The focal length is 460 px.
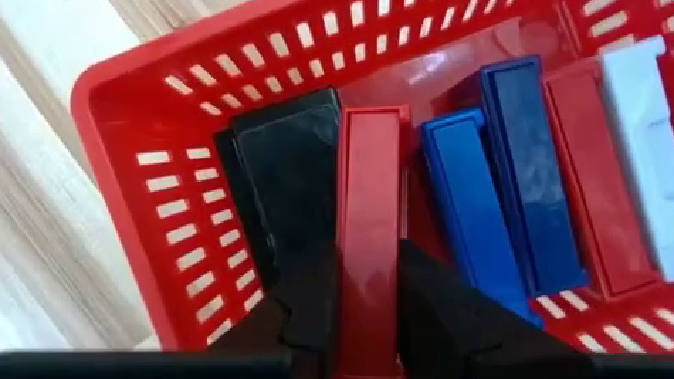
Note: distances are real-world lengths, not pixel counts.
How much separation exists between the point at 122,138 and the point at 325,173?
52mm

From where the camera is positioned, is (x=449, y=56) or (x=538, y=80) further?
(x=449, y=56)

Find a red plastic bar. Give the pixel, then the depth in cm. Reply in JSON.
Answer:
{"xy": [366, 229], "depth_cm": 9.4}

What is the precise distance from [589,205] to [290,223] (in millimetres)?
79

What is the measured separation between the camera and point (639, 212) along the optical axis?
0.121 metres

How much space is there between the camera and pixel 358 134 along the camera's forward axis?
101 mm

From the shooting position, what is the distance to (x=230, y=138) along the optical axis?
137mm

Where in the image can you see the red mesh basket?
(151, 121)

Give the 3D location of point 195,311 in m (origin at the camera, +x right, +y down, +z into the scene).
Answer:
(-0.036, 0.031, 0.115)

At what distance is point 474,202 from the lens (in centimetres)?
11.8

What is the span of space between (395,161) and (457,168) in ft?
0.090

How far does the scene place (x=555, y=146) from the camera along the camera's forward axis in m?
0.123

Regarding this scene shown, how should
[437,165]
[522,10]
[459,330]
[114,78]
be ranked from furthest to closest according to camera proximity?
[522,10], [437,165], [114,78], [459,330]

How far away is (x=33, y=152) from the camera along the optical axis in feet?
0.521

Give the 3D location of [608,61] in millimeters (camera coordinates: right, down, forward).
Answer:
(68, -32, 117)

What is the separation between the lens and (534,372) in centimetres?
4.6

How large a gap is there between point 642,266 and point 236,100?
4.66 inches

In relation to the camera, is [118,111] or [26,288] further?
[26,288]

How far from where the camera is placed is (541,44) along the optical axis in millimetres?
151
